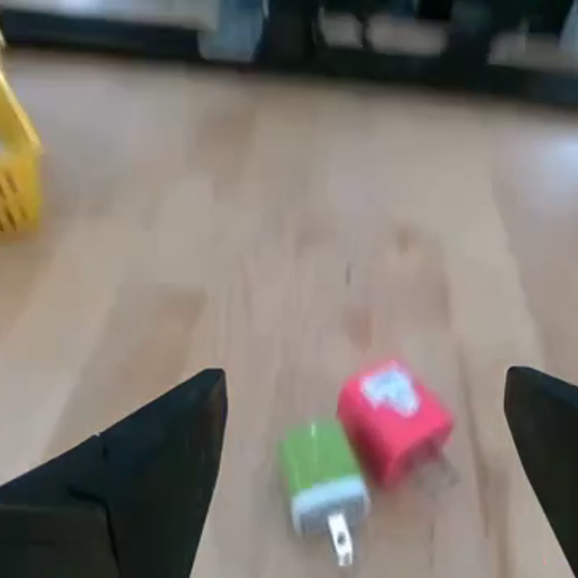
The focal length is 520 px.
the red block at pixel (x=395, y=418) fingertip range	10.6 cm
